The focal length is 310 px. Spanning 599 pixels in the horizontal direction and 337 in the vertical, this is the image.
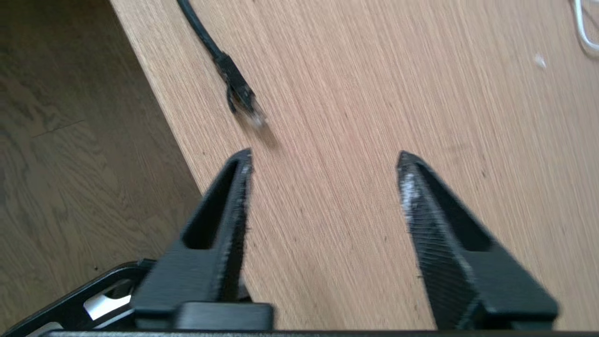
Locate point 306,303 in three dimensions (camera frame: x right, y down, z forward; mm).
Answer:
(4, 83, 194)

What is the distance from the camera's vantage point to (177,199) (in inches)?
34.58

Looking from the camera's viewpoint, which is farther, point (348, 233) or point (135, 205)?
point (135, 205)

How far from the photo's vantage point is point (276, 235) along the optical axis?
0.620 ft

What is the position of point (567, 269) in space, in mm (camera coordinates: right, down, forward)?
(233, 83, 264)

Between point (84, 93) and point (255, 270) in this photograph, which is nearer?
point (255, 270)

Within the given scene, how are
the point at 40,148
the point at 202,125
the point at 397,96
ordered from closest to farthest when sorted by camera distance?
the point at 202,125, the point at 397,96, the point at 40,148

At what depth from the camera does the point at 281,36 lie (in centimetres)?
18.4

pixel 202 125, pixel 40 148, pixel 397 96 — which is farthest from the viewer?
pixel 40 148

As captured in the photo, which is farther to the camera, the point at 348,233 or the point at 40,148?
the point at 40,148

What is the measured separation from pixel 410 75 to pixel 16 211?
0.989 meters

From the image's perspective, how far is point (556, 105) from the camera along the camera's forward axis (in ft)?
0.836

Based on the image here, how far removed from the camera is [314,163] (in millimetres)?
193

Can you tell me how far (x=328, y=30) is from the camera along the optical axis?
0.194 metres

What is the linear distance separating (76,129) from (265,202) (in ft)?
2.790

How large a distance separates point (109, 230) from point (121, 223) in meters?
0.035

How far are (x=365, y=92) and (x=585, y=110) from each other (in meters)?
0.214

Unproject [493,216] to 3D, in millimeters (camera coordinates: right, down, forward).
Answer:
(152, 34, 239)

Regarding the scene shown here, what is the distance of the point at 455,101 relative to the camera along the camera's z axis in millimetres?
225

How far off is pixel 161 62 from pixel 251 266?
0.128 meters

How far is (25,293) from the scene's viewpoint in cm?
78.2

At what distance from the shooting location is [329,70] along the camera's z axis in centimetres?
19.4

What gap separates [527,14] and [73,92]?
0.961 meters
